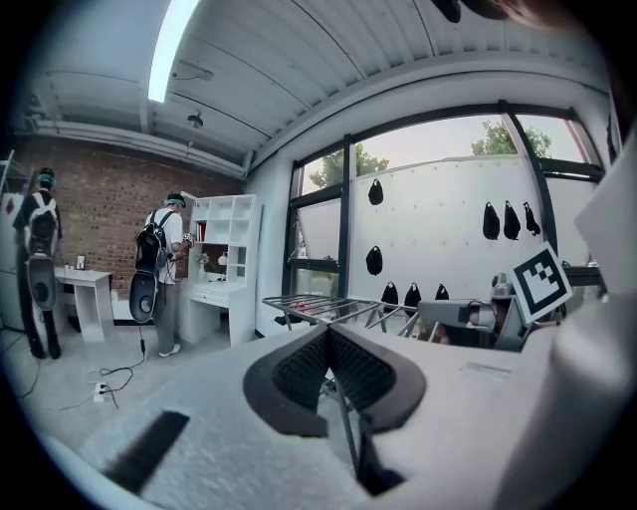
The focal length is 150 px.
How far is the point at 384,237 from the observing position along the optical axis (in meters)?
1.270

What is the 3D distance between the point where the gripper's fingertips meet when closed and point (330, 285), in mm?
1603

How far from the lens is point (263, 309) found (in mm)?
1770

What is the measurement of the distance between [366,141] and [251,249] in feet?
6.166

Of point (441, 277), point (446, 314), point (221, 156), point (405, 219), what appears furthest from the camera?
point (221, 156)

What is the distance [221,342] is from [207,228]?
1.503 meters

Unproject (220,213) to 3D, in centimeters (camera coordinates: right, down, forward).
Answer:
(-145.8, -54.3, 186.4)

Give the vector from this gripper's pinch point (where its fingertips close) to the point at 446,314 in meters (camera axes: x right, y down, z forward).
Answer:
(0.140, 0.022, 0.034)

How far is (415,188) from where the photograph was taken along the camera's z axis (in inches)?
43.94

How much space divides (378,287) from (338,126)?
1.741m

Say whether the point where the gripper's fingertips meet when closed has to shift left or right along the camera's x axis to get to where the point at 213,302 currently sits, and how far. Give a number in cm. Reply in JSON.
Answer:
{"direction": "left", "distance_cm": 114.4}

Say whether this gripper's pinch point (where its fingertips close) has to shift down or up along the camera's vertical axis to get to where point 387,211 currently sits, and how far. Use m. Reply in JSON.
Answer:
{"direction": "up", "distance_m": 0.413}

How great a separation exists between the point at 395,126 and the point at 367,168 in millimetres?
563

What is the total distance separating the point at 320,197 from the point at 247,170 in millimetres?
1528

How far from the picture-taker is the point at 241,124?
5.059 feet

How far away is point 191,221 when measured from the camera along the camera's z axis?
1725 millimetres

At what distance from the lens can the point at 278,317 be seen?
1.657 metres

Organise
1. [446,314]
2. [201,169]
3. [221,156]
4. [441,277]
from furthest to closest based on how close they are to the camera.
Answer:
[221,156] → [201,169] → [441,277] → [446,314]

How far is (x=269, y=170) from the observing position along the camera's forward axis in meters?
2.048

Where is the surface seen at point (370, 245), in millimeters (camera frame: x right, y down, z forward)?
(437, -58, 1348)

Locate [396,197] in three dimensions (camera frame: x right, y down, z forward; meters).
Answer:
(0.651, -0.481, 1.219)

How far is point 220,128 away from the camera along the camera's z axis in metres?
1.549

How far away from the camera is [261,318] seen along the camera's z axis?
1.790m

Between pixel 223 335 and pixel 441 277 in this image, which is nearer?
pixel 441 277

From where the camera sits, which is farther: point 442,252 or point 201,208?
point 201,208

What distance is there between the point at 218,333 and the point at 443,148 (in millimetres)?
3326

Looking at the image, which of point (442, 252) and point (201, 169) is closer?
point (442, 252)
